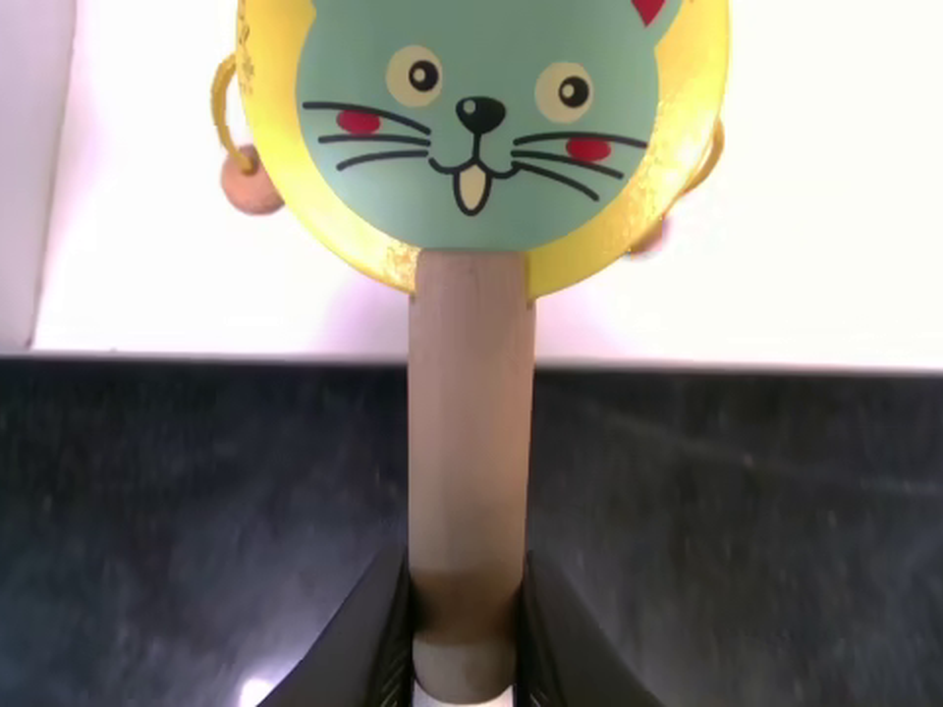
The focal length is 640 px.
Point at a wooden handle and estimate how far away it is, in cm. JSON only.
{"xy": [472, 425], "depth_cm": 7.8}
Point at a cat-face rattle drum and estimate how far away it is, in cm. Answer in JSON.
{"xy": [474, 114], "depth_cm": 7.1}
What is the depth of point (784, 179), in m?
0.191
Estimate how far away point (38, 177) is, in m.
0.166
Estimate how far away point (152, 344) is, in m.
0.172
